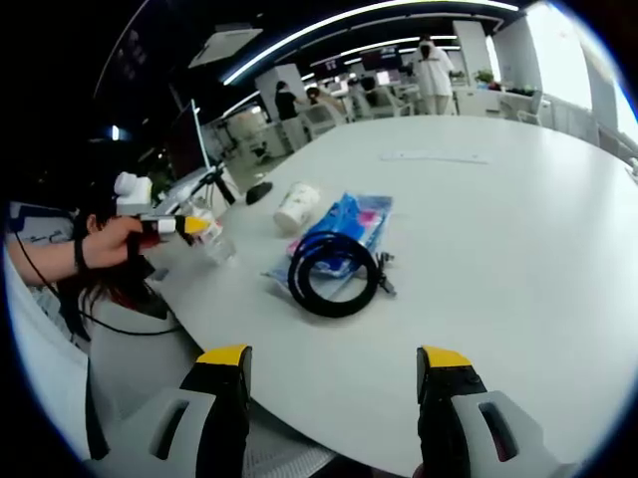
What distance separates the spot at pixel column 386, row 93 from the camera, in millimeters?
2000 mm
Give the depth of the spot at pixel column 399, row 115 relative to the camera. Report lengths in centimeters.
222.0 cm
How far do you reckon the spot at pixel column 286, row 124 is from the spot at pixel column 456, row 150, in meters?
3.422 m
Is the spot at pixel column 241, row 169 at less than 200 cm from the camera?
No
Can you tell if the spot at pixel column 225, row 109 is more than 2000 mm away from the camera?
Yes
